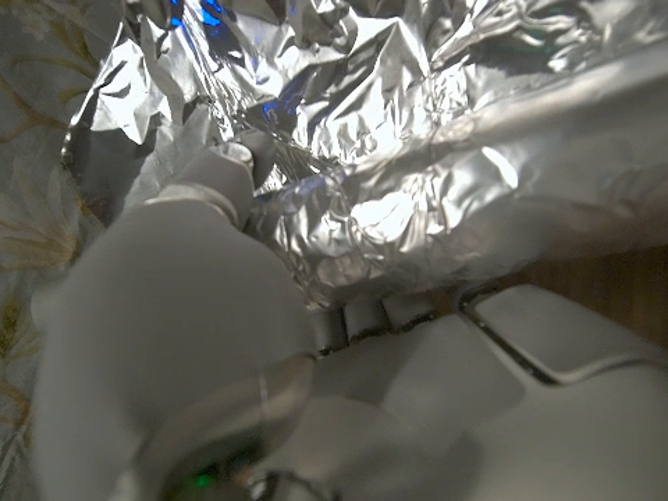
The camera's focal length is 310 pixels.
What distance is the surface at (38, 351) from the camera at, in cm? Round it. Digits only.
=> 33
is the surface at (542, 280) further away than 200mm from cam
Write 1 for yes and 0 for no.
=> 0
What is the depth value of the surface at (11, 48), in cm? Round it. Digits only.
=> 35
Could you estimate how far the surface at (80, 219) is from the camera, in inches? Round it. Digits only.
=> 14
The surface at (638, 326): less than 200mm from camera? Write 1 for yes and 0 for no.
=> 1
